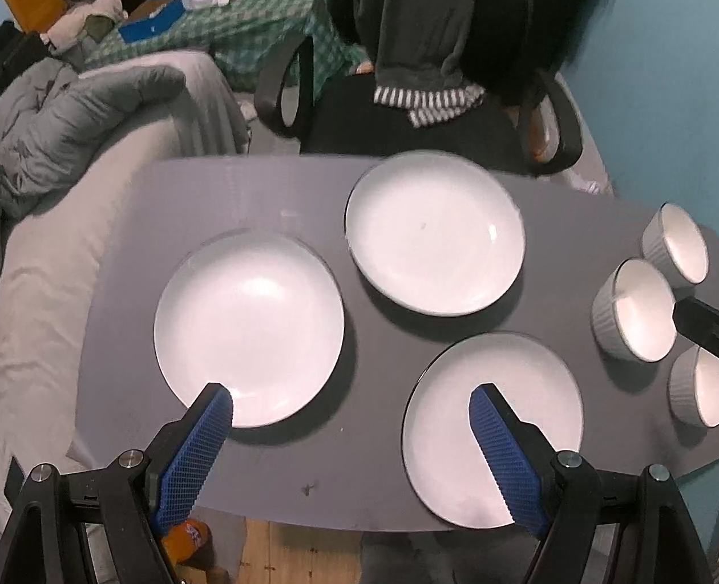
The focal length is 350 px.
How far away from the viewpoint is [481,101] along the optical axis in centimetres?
73.5

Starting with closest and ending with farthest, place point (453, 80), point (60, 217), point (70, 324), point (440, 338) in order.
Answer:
point (440, 338), point (70, 324), point (60, 217), point (453, 80)

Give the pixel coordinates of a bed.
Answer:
(37, 278)

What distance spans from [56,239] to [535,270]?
2.609 ft

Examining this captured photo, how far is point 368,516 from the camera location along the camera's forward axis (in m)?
0.290

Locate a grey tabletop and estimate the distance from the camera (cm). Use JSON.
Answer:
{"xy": [249, 193], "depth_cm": 38.6}

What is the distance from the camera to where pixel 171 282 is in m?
0.323

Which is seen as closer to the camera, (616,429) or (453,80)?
(616,429)

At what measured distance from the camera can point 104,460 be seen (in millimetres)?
292

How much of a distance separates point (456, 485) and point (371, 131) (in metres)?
0.671

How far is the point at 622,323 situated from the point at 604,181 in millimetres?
474

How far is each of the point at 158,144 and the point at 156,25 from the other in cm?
106.1

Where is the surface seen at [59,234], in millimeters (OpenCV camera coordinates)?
(-579, -113, 485)

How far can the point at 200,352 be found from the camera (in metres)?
0.323

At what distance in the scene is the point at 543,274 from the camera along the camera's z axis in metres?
0.366

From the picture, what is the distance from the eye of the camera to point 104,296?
1.155ft

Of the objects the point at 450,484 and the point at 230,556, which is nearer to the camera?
the point at 450,484

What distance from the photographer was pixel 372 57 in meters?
0.707

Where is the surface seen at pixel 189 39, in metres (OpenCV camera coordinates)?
(-0.714, -1.078, 1.074)
